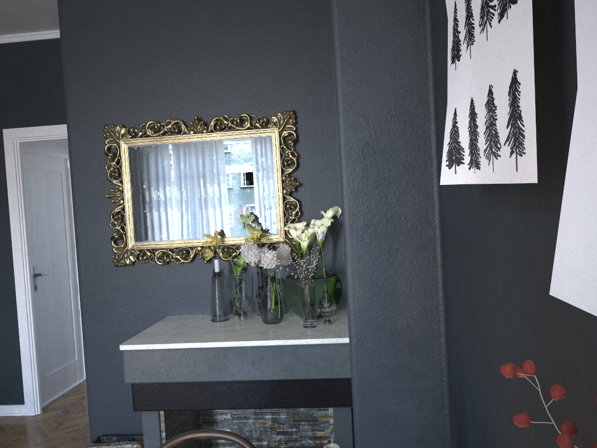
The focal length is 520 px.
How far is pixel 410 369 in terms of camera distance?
1622 millimetres

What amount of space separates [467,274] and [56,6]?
3.50 metres

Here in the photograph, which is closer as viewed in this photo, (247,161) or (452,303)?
(452,303)

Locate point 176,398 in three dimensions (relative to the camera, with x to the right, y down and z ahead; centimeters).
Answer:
(-53, 72, 224)

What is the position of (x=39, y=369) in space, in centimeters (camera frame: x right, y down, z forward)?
(-215, 114, 431)

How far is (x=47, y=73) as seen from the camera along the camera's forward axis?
158 inches

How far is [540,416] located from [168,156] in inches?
92.6

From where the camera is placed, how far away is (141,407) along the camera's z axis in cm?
226

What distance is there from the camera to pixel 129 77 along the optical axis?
9.17ft

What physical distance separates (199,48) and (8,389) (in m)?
3.22

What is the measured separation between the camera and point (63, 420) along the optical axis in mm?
3975

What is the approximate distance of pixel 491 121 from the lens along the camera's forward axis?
0.64 metres

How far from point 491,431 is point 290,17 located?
227 cm

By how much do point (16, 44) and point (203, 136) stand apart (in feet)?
7.71

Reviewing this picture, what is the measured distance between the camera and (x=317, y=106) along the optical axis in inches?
106

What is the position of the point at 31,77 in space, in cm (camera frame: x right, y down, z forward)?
(-209, -121, 404)

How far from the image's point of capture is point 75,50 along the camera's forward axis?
2.82 m

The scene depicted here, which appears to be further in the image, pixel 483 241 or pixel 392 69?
pixel 392 69

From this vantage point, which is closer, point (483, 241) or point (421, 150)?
point (483, 241)

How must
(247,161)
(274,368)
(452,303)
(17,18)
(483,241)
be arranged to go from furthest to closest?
(17,18)
(247,161)
(274,368)
(452,303)
(483,241)

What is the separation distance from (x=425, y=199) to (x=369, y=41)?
0.52 m

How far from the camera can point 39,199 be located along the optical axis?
175 inches

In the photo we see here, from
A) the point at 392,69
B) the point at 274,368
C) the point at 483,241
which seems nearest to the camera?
the point at 483,241
